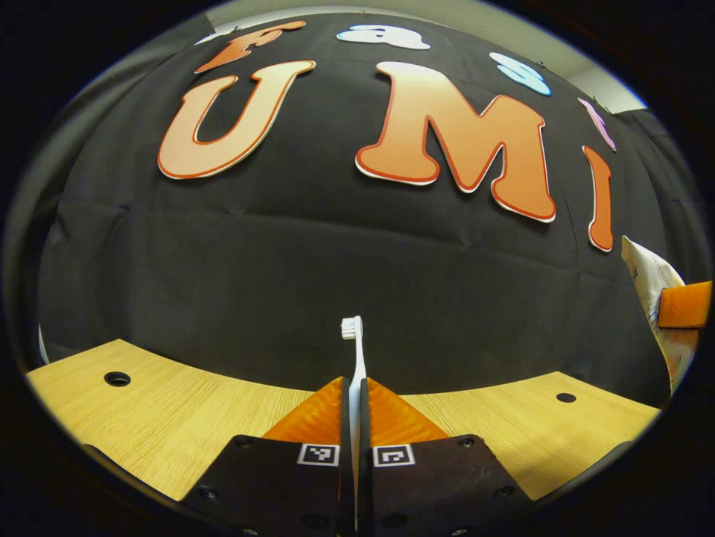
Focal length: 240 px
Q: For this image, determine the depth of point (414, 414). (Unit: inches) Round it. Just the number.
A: 3
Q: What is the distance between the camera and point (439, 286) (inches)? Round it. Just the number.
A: 13
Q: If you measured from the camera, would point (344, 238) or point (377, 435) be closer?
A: point (377, 435)
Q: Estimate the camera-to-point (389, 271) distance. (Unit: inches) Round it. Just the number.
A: 13
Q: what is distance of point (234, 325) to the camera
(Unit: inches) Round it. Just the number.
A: 13
